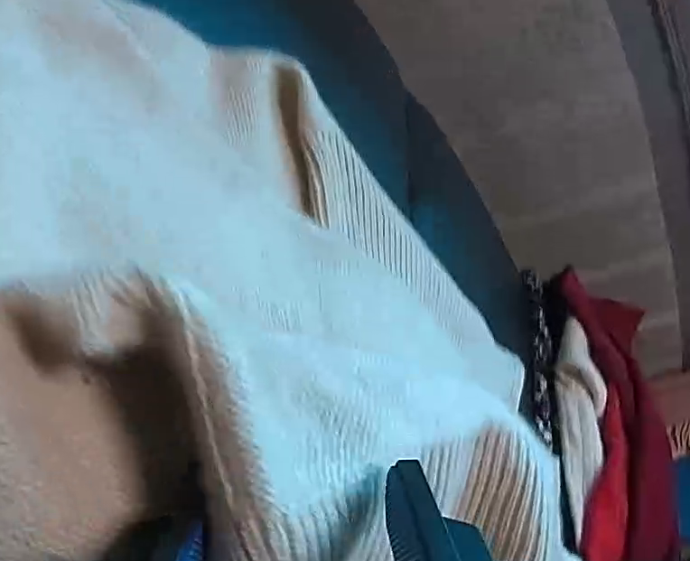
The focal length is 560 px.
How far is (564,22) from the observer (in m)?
0.555

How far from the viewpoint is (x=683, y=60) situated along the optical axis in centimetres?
57.1

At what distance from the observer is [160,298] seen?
0.101 metres

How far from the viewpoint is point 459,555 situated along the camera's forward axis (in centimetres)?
8.4

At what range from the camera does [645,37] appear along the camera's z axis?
1.824 ft

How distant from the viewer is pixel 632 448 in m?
0.656

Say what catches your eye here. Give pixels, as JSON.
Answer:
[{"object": "cream sweater", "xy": [102, 201]}]

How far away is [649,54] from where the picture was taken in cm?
57.4
